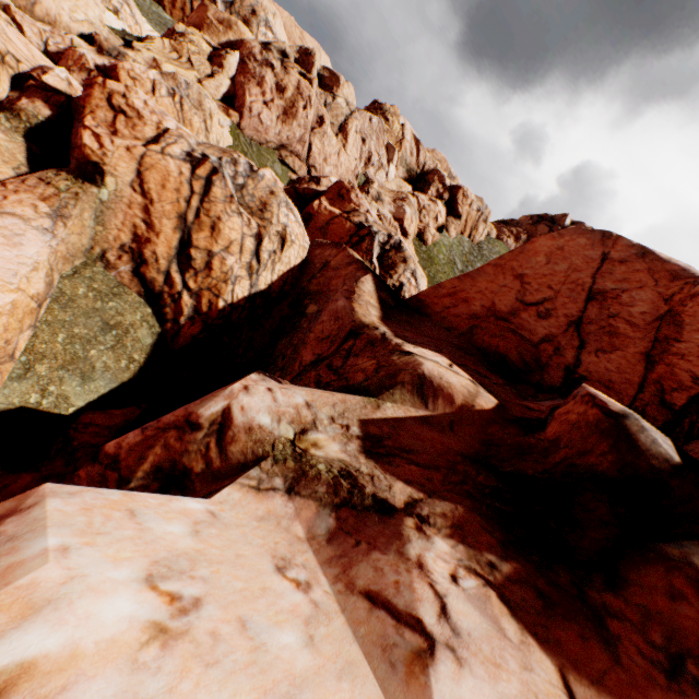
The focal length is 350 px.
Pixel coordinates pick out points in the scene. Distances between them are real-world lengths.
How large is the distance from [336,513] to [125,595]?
4.25 metres

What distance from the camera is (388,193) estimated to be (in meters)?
40.9

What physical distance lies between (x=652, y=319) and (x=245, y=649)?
20547 millimetres

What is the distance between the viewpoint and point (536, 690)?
4.59 m

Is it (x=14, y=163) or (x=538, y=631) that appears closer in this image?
(x=538, y=631)

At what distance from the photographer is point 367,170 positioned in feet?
133

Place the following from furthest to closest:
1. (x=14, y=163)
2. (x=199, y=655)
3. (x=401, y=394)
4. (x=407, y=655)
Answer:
(x=14, y=163) > (x=401, y=394) > (x=407, y=655) > (x=199, y=655)

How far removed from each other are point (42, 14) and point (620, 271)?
34.2 metres

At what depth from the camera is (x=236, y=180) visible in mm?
17562

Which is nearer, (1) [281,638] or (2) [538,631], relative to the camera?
(1) [281,638]

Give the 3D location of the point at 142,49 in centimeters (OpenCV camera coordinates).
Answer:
(-1335, -1934, 2255)

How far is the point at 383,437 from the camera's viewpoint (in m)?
9.56

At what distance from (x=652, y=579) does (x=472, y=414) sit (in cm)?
579

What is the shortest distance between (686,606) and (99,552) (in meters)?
8.51

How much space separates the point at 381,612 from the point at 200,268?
15.2m

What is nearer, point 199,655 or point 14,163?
point 199,655

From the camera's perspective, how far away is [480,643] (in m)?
4.88

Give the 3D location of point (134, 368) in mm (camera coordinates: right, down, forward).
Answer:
(-8496, 757, 13836)

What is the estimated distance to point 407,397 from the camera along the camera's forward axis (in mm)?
10992

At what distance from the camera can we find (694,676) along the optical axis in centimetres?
496

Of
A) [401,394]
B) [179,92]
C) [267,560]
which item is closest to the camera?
[267,560]

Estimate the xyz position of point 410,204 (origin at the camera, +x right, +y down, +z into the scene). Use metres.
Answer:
(7.00, -16.70, 40.34)

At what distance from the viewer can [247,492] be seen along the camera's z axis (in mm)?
6949
